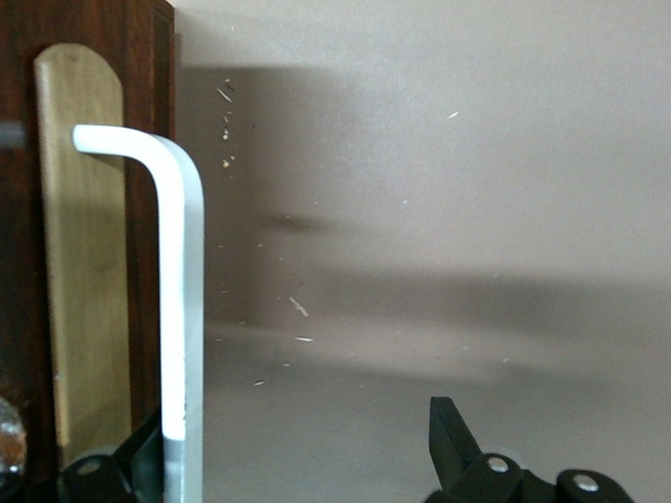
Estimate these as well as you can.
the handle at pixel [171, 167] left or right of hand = left
